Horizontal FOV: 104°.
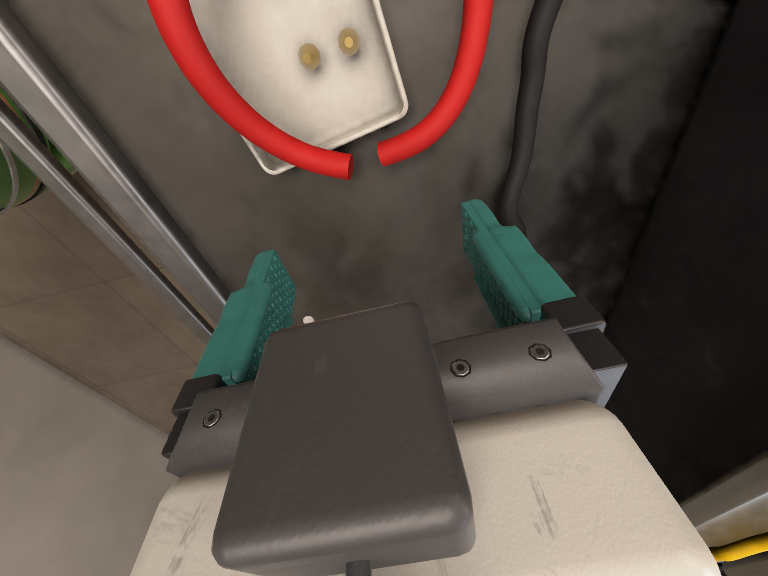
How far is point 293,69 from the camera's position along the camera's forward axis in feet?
0.744

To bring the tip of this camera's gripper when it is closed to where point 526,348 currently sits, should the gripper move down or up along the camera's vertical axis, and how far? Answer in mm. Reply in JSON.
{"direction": "down", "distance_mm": 34}

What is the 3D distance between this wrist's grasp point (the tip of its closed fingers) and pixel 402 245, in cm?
18.9

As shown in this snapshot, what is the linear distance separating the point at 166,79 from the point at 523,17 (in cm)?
27.2

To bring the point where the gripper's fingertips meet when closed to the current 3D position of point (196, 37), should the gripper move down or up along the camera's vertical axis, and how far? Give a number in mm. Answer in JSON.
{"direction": "up", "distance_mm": 120}

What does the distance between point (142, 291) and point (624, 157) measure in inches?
63.20

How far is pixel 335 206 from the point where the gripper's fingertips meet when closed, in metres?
0.166

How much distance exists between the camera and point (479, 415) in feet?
0.200

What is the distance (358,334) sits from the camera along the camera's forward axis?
5.3 cm

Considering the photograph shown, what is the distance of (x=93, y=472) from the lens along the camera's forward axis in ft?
5.246

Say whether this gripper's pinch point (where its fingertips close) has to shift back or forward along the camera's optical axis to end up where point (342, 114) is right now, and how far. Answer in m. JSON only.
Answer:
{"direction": "forward", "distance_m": 0.092}

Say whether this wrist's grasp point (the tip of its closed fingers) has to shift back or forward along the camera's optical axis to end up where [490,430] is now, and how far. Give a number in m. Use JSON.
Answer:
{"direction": "back", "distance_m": 0.100}

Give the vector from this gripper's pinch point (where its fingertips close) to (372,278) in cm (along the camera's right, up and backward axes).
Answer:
(-0.8, -0.9, -21.3)

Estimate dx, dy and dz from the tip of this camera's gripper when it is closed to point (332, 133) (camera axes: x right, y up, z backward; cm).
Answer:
(-3.8, 11.2, -10.0)

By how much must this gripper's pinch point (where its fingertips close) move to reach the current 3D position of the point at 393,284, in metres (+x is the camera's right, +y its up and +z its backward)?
(0.018, -0.016, -0.222)

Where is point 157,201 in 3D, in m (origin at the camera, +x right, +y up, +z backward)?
(-0.214, 0.082, -0.282)

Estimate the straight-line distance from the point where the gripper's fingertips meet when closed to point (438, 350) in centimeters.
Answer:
9.4

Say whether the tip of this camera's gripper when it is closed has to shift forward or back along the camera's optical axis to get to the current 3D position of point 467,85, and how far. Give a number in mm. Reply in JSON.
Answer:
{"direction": "forward", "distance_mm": 60}

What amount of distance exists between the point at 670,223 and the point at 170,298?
67.8cm

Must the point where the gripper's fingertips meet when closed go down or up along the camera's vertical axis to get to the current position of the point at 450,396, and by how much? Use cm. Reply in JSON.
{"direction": "down", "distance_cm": 4.4}
